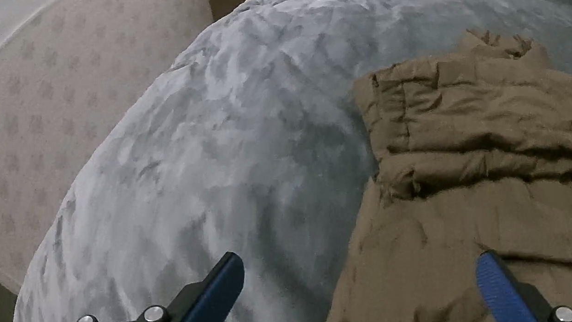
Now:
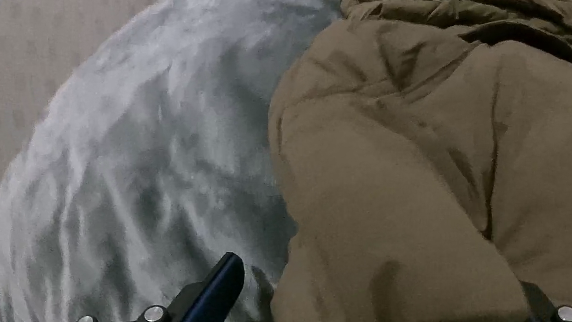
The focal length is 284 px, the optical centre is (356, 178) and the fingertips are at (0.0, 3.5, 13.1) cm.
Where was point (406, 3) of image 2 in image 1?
[439, 164]
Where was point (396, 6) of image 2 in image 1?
[429, 172]
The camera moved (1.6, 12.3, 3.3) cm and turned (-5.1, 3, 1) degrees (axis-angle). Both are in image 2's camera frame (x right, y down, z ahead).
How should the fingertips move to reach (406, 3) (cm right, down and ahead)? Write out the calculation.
Match in image 1: (439, 164)
Lens distortion: too large to triangulate
Depth ≈ 22.1 cm
Right of the camera ≈ 4.6 cm
Down from the camera ≈ -16.0 cm
Offset = (right, down, depth) - fingertips = (4.6, -16.0, 22.1) - (0.0, 3.5, 13.1) = (4.6, -19.5, 9.0) cm
Is that point where the fingertips would close? no
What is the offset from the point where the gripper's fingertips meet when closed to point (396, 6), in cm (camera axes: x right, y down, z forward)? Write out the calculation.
Match in image 1: (429, 172)
Lens distortion: too large to triangulate
Depth ≈ 22.0 cm
Right of the camera ≈ 3.5 cm
Down from the camera ≈ -15.4 cm
Offset = (right, down, depth) - fingertips = (3.5, -15.4, 22.0) - (0.0, 3.5, 13.1) = (3.5, -18.9, 8.9) cm
Is that point where the fingertips would close? no
